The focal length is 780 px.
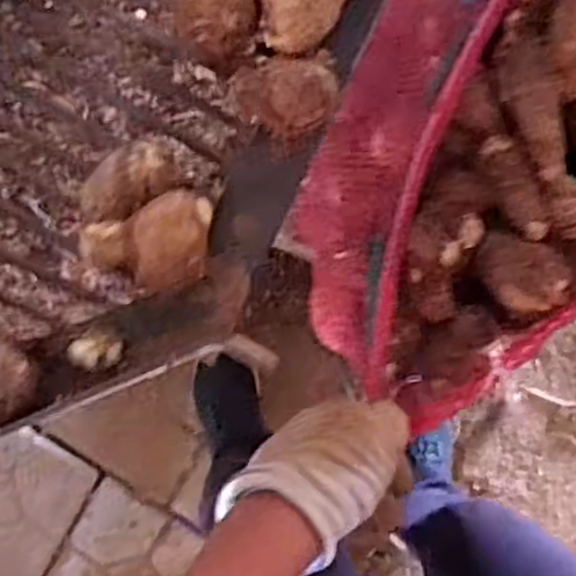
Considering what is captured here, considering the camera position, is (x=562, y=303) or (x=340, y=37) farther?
(x=562, y=303)

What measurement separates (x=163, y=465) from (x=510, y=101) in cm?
92.3

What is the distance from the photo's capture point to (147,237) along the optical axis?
0.370 m

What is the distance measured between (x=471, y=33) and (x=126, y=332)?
28.6cm

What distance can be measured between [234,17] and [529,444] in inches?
40.56

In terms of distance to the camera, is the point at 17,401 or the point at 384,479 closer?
the point at 17,401

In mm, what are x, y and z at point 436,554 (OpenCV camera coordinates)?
(158, 283, 846)

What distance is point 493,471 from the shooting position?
49.00 inches

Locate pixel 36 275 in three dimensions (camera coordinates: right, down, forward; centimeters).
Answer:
(-13.7, -0.7, 42.7)

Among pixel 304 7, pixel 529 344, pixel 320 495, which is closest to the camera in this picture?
pixel 304 7

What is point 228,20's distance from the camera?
1.222 ft

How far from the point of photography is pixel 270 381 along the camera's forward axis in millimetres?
1238

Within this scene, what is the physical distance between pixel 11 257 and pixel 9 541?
0.975 metres

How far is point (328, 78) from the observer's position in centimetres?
37.6

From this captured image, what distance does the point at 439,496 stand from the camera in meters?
1.133

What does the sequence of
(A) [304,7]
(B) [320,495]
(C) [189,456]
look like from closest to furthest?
1. (A) [304,7]
2. (B) [320,495]
3. (C) [189,456]

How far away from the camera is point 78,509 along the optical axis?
126.3 centimetres

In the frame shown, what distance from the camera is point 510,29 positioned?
0.488 m

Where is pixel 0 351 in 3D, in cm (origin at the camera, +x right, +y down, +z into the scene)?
(-13.9, 3.1, 38.3)

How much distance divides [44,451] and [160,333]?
904 mm

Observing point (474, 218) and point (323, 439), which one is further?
point (474, 218)

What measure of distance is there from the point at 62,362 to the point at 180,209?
112 mm

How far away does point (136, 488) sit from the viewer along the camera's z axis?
1.263m
